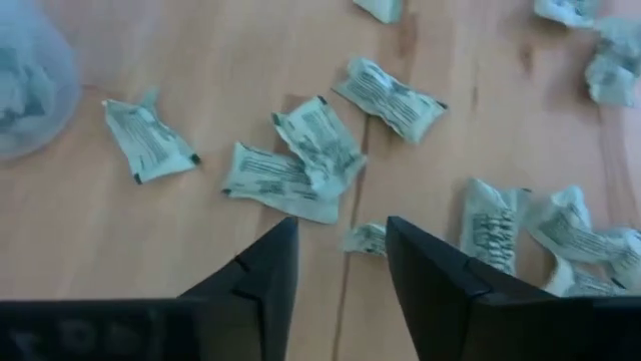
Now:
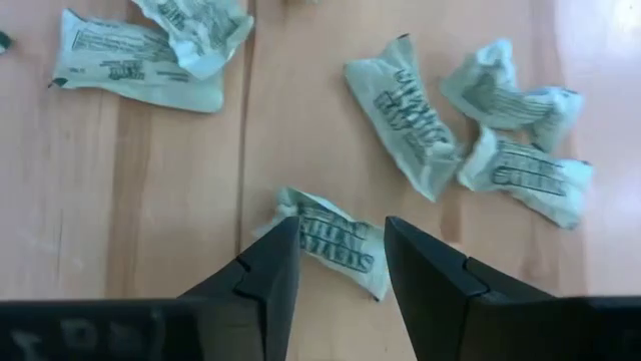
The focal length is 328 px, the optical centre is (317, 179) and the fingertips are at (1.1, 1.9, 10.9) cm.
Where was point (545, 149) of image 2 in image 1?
[625, 286]
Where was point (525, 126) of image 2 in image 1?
[602, 262]
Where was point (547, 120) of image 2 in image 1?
[624, 260]
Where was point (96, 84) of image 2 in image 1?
[250, 196]
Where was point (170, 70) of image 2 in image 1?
[302, 190]
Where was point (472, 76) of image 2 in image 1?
[547, 213]
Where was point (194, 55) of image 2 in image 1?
[322, 180]
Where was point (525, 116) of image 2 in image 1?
[601, 254]
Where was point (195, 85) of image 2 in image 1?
[320, 203]
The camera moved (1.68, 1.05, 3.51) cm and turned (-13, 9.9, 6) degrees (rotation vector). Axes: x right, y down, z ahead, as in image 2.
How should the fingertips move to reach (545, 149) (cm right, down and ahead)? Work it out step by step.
Match in image 1: (625, 286)
Lens distortion: small
Corrected for the turn = (625, 286) rotated by (13, -9.9, -6) degrees = (529, 175)
Parallax in y = 175 − 149 = 26 px
Pixels from centre = 175 − 179 = -4 px
Depth = (focal length × move down − pixels from centre × move ahead) / parallax = (328 × 1.05 − (-4) × 3.51) / 26 = (344.4 − (-14.04)) / 26 = 358.44 / 26 = 13.8 cm
Right of the camera = (x − centre x) × depth / focal length = (545 − 317) × 13.8 / 328 = 9.6 cm
Down from the camera = (y − centre y) × depth / focal length = (149 − 179) × 13.8 / 328 = -1.3 cm
Offset = (right, down, depth) − fingertips = (9.6, -1.3, 13.8) − (1.1, 1.9, 10.9) = (8.5, -3.2, 2.9) cm
Would the fingertips close on that exact spot? no
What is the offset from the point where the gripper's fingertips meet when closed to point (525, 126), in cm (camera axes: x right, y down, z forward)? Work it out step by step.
Match in image 1: (602, 262)
Lens distortion: small
Corrected for the turn = (602, 262) rotated by (13, -9.9, -6) degrees = (513, 158)
Parallax in y = 158 − 126 = 32 px
Pixels from centre = 158 − 179 = -21 px
Depth = (focal length × move down − pixels from centre × move ahead) / parallax = (328 × 1.05 − (-21) × 3.51) / 32 = (344.4 − (-73.71)) / 32 = 418.11 / 32 = 13.1 cm
Right of the camera = (x − centre x) × depth / focal length = (525 − 317) × 13.1 / 328 = 8.3 cm
Down from the camera = (y − centre y) × depth / focal length = (126 − 179) × 13.1 / 328 = -2.1 cm
Offset = (right, down, depth) − fingertips = (8.3, -2.1, 13.1) − (1.1, 1.9, 10.9) = (7.2, -4.0, 2.2) cm
Would the fingertips close on that exact spot? no
